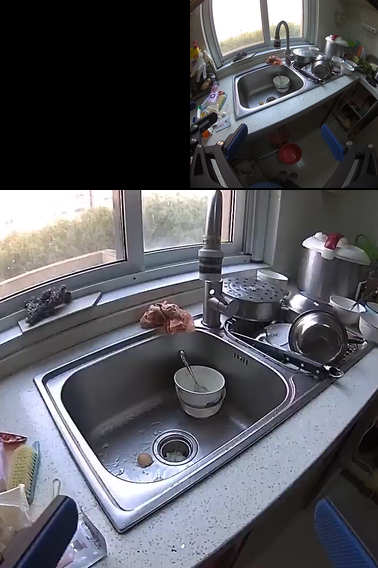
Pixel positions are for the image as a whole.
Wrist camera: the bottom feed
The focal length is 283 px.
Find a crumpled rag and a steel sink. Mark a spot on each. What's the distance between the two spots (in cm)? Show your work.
Crumpled rag: pixel (166, 316), depth ≈ 67.6 cm
Steel sink: pixel (79, 379), depth ≈ 58.4 cm
Offset across the image ≈ 25.0 cm
Depth offset = 67.6 - 58.4 = 9.2 cm
Straight-line distance = sqrt(offset across the image^2 + depth offset^2) = sqrt(25.0^2 + 9.2^2) = 26.6 cm
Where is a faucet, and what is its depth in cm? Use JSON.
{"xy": [213, 256], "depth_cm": 41.8}
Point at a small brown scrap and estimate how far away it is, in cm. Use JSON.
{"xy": [144, 459], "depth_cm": 64.0}
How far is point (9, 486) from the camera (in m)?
0.328
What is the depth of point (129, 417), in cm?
72.9
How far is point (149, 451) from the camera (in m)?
0.663
